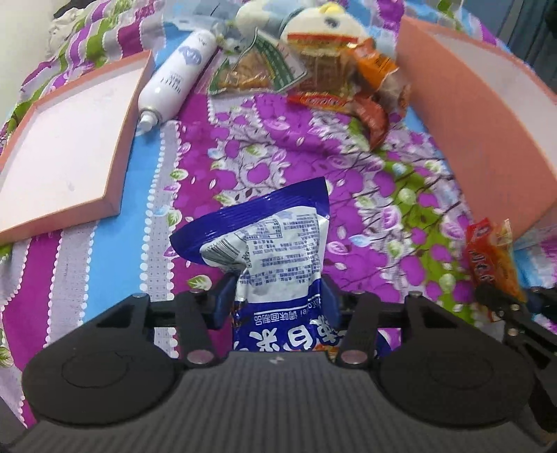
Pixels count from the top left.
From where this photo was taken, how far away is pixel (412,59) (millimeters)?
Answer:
That's 289 millimeters.
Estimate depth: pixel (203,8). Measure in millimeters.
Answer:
About 358 millimeters from the camera.
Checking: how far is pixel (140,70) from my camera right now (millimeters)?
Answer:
About 379 millimeters.
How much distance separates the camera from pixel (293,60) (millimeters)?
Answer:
Pixel (293,60) sits about 297 millimeters away.
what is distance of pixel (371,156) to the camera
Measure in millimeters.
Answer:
238 millimeters, roughly.
